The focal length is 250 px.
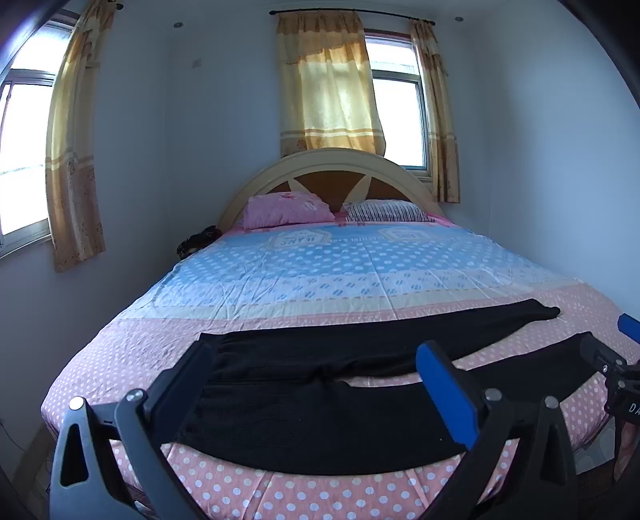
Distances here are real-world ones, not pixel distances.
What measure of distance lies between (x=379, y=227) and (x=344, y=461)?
1313 mm

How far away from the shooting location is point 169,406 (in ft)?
0.21

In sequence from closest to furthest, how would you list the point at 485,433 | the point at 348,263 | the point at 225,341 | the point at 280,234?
the point at 485,433 < the point at 225,341 < the point at 348,263 < the point at 280,234

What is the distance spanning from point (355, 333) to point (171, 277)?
75.1 centimetres

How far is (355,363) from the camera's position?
0.36 meters

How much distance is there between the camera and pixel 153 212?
1628 millimetres

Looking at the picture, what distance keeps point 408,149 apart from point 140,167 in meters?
2.25

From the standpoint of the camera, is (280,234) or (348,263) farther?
(280,234)

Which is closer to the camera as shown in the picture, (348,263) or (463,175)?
(348,263)

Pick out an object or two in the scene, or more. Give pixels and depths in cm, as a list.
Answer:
- arched headboard (332, 161): 178.5 cm
- bed (321, 264): 86.0 cm
- pink pillow (285, 211): 151.4 cm
- striped pillow (384, 211): 162.4 cm

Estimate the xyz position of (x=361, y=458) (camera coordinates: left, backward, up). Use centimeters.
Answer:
(-5.5, -21.5, -20.6)

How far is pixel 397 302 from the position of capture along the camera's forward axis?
0.56m

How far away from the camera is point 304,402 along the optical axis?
299 mm

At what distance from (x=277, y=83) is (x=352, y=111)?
0.68 m

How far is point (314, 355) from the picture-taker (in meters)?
0.40

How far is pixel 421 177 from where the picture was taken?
1858 mm

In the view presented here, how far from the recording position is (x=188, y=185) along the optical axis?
1.87 metres

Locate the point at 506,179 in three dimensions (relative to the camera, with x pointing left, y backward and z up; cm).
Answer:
(-176.0, -159.1, 87.0)
